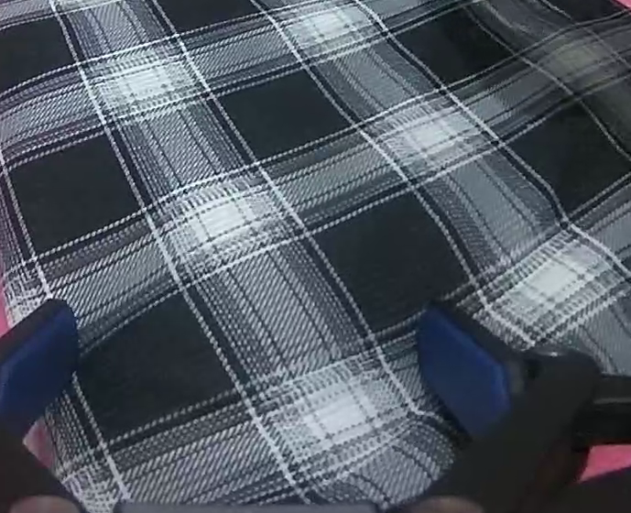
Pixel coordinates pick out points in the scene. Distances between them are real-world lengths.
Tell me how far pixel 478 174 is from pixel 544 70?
2.03 inches

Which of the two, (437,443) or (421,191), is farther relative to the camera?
(421,191)

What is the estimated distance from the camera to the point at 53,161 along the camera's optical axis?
0.17 m

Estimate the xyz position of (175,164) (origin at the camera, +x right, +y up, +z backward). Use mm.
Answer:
(-36, 23, -172)

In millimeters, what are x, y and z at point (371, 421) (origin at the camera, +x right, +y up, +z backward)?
(12, -34, -136)

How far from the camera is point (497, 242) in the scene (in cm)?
16.4

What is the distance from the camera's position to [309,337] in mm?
145

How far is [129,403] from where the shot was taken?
0.14 m

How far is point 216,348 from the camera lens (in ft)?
0.47

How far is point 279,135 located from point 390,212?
0.126 feet

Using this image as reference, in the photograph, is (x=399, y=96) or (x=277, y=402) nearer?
(x=277, y=402)

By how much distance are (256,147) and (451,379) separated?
0.09m

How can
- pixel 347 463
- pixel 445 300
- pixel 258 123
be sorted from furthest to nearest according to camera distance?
pixel 258 123 > pixel 445 300 > pixel 347 463

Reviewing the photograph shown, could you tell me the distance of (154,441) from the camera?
134 millimetres

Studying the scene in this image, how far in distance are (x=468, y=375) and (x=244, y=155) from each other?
88mm

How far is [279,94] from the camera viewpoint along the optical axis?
191mm

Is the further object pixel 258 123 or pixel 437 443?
pixel 258 123

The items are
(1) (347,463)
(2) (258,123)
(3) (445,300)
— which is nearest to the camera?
(1) (347,463)

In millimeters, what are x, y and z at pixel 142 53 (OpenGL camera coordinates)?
(-52, 61, -196)

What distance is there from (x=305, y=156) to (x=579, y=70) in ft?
0.31

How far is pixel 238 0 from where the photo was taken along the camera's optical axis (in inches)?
8.54

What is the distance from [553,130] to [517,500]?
0.14 m

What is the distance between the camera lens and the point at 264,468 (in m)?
0.13
